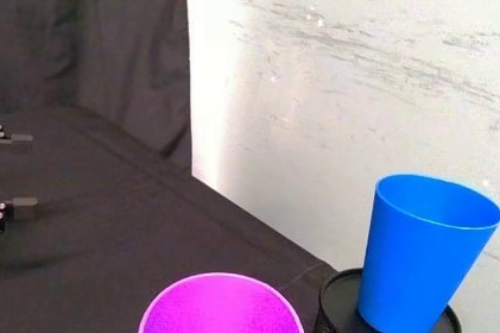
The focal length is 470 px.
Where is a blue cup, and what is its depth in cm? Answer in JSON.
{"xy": [431, 224], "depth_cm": 22.8}
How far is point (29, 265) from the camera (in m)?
0.464
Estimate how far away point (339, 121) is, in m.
0.772
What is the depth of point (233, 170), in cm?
104.7
